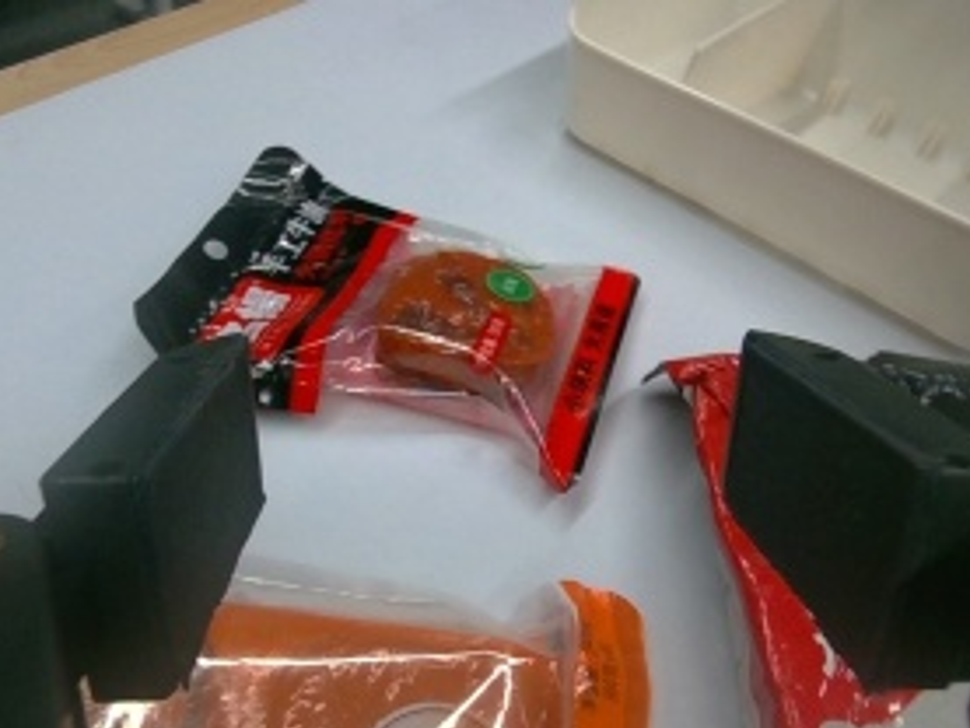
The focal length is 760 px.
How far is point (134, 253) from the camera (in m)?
0.288
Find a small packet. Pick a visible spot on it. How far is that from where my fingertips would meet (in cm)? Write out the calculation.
Where the fingertips would meet: pixel (481, 387), depth ≈ 10.8 cm
Small packet: pixel (390, 306), depth ≈ 25.4 cm
Ahead = object depth − fingertip depth = 25.4 − 10.8 = 14.6 cm
Right of the fingertips ≈ -2.4 cm
Down from the fingertips ≈ -3.4 cm
Straight-line distance = √(ahead² + right² + down²) = √(14.6² + (-2.4)² + (-3.4)²) = 15.2 cm
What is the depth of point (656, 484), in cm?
23.8
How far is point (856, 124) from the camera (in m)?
0.375
